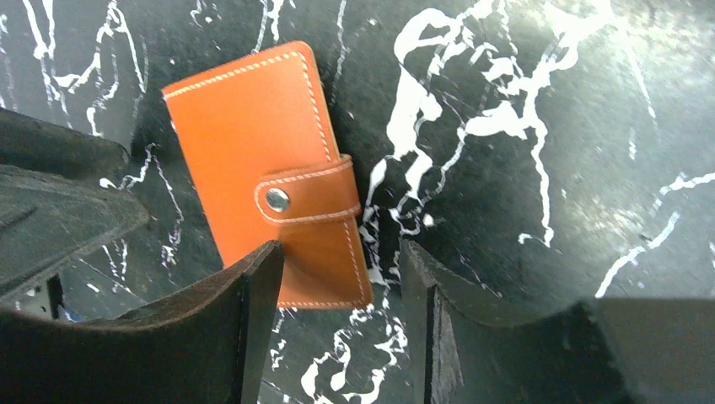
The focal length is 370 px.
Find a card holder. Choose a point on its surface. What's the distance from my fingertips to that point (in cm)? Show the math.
Where the fingertips would meet: pixel (338, 249), depth ≈ 14.9 cm
Card holder: pixel (261, 160), depth ≈ 14.2 cm
Ahead = object depth − fingertip depth = 14.2 − 14.9 = -0.7 cm
Right of the fingertips ≈ -2.9 cm
Down from the fingertips ≈ -3.5 cm
Total distance = √(ahead² + right² + down²) = √((-0.7)² + (-2.9)² + (-3.5)²) = 4.6 cm
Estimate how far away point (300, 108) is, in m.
0.13
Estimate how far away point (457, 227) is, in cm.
14.1
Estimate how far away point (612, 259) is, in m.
0.12
